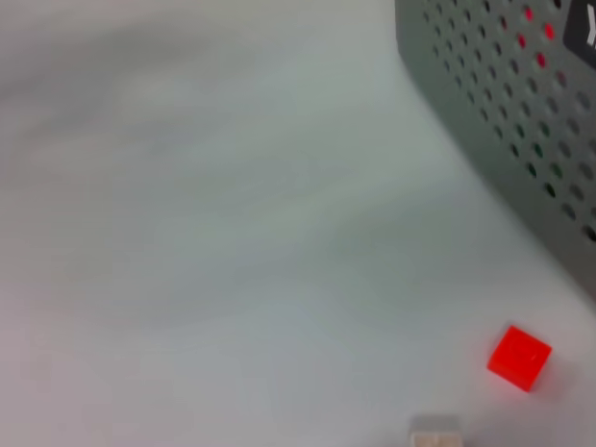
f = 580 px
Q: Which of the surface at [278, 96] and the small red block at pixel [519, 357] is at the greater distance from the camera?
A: The surface at [278, 96]
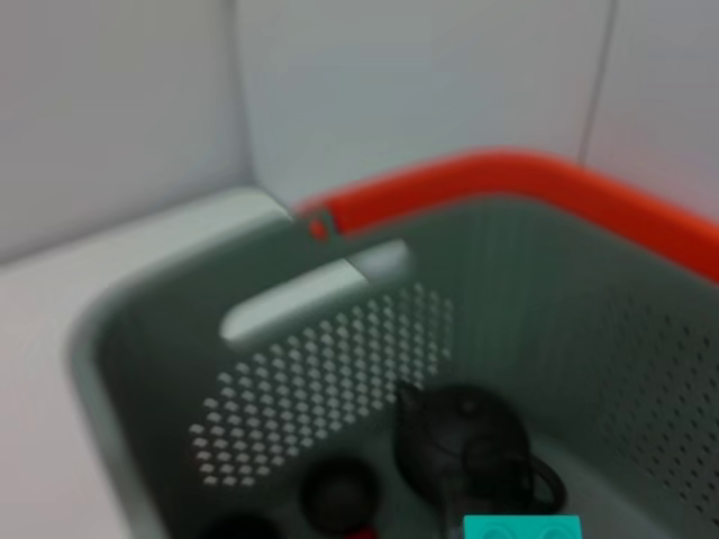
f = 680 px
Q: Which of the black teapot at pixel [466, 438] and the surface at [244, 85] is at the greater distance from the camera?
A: The surface at [244, 85]
